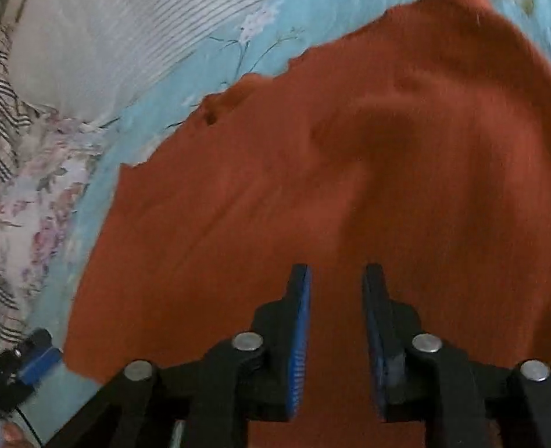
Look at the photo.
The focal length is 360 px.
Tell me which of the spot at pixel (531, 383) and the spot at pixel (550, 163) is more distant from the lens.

The spot at pixel (550, 163).

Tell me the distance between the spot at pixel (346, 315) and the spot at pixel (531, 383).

3.9 inches.

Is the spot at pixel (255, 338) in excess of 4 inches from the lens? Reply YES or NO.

NO.

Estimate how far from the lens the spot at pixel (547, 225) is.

4.1 inches.

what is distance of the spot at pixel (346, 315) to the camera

6.1 inches.

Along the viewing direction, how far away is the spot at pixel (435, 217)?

5.5 inches.

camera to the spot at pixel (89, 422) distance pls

2.4 inches.

